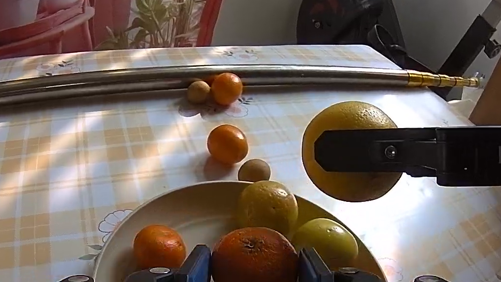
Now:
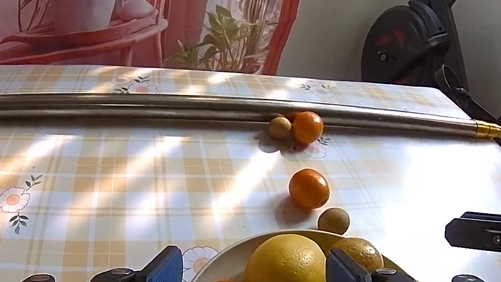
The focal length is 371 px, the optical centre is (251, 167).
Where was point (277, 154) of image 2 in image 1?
[197, 116]
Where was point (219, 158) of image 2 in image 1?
[139, 126]
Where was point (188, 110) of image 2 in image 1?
[107, 84]
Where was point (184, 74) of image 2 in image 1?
[106, 54]
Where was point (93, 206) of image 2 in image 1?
[19, 184]
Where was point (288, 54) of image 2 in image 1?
[220, 30]
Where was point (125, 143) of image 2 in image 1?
[48, 123]
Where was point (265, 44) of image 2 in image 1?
[195, 22]
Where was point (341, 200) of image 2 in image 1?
[264, 154]
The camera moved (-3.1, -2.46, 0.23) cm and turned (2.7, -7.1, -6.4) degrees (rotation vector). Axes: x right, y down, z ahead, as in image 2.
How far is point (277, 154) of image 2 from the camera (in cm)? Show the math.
Same point in image 1: (197, 116)
Lens distortion: small
Corrected for the turn = (197, 116) rotated by (-2.7, 7.1, 6.4) degrees = (248, 131)
Disparity in x = 248 - 277 = -29 px
Pixels from centre = 248 - 251 = -3 px
Depth = (focal length * move right - pixels from centre * move ahead) / disparity = (371 * (-3.1) - (-3) * 0.23) / (-29) = (-1150.1 - (-0.69)) / (-29) = -1149.41 / (-29) = 39.6 cm
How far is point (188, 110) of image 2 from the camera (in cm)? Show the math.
Same point in image 1: (107, 84)
Lens distortion: too large to triangulate
Depth ~ 39.6 cm
